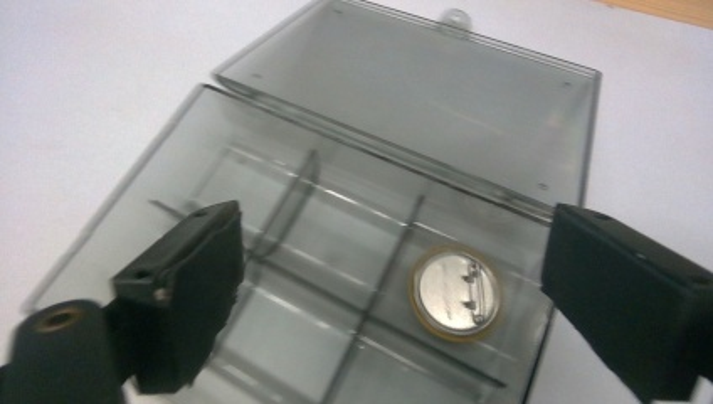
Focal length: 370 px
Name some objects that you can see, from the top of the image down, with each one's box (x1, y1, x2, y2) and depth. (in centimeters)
clear plastic compartment box: [34, 0, 600, 404], 16.6 cm
round silver pin badge: [409, 246, 501, 342], 17.2 cm

